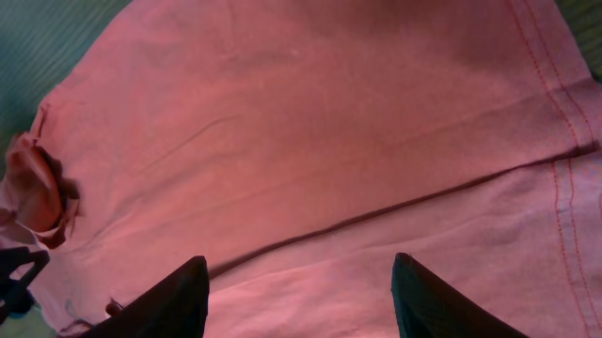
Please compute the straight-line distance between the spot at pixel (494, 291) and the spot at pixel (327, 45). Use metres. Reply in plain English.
Measured point to point, the spot at pixel (494, 291) and the spot at pixel (327, 45) are 0.190 m apart.

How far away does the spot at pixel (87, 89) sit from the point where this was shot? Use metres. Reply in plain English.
From the viewpoint of this photo, the spot at pixel (87, 89) is 0.295 m away.

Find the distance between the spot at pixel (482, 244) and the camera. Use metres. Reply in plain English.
The range from the camera to the spot at pixel (482, 244) is 0.189 m.

